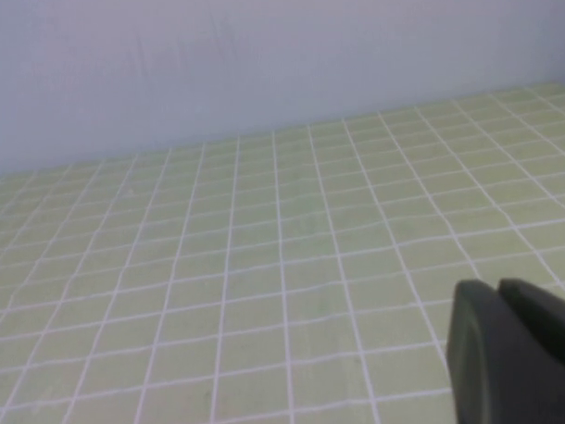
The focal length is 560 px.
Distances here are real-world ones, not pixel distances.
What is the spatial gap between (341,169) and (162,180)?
219mm

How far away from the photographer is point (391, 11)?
2.221 ft

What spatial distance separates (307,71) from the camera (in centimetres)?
70.8

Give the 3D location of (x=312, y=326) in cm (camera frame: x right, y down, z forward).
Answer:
(2.2, 8.2, 40.0)

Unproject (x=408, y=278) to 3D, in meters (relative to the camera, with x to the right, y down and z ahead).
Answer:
(0.096, 0.051, 0.429)

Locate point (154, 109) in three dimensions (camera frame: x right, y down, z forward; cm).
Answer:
(-16.4, -13.1, 72.2)

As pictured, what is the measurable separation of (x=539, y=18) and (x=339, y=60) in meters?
0.247

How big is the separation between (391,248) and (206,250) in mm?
170

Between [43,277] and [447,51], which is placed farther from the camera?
[447,51]

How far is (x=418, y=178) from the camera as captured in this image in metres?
0.568

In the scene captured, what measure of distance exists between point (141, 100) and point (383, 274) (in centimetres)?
42.3

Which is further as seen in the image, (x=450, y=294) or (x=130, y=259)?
(x=130, y=259)

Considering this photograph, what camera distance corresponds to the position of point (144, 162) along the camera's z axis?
2.440 feet

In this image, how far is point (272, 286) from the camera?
451 mm

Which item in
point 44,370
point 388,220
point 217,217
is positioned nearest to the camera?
point 44,370

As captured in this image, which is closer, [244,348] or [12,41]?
[244,348]

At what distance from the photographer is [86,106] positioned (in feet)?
2.345

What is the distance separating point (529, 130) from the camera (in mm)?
618

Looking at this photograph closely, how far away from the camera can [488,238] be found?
0.456 metres

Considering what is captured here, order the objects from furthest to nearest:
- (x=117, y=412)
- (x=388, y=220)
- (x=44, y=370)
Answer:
1. (x=388, y=220)
2. (x=44, y=370)
3. (x=117, y=412)

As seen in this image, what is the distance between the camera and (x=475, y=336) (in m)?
0.090

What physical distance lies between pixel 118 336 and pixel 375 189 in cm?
28.3

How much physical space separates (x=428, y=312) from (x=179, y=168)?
41.0cm
